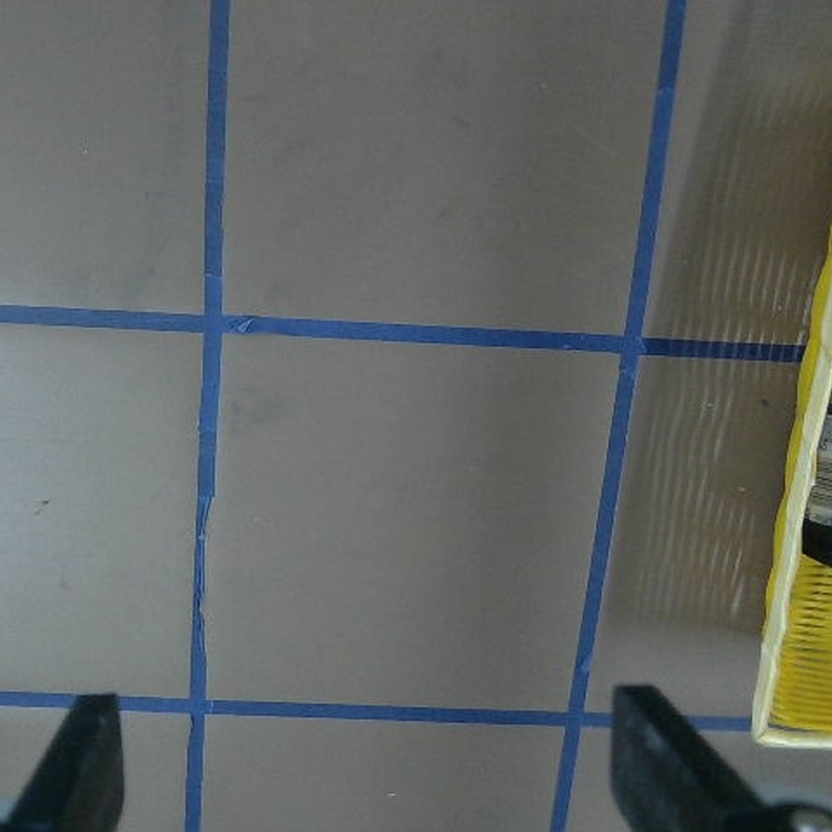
Is the gripper going to be short of the yellow basket at (805, 685) even after moving 100 millimeters in the direction it points? Write 1 for yes and 0 for no.
Answer: 1
In which lateral direction, left or right, does the yellow basket at (805, 685) sit relative to the gripper?
Answer: right
